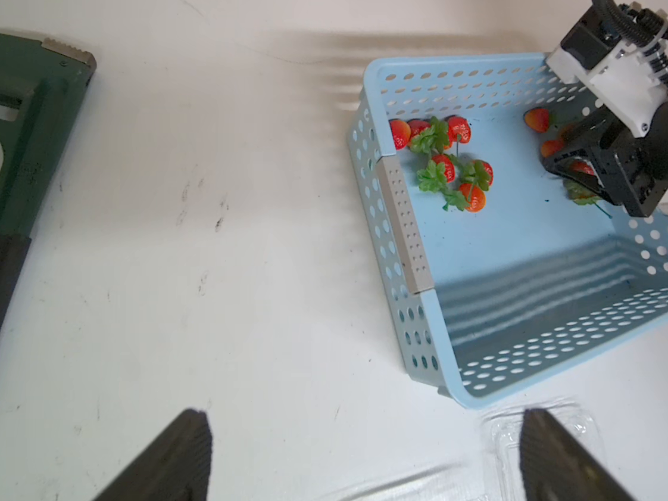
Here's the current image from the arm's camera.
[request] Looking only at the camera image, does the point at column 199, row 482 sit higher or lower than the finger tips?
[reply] In the camera image, the point at column 199, row 482 appears lower than the finger tips.
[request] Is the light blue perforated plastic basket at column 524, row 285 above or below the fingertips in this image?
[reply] The light blue perforated plastic basket at column 524, row 285 appears above the fingertips in the image.
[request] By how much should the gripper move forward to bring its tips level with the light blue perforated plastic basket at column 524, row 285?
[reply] 8.8 inches from the fingertips.
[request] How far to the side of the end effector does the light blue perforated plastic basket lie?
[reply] Approximately 5.6 inches right.
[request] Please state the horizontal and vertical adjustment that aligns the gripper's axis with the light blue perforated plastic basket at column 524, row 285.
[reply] It's 5.6 inches right and 5.3 inches down in the gripper's frame.
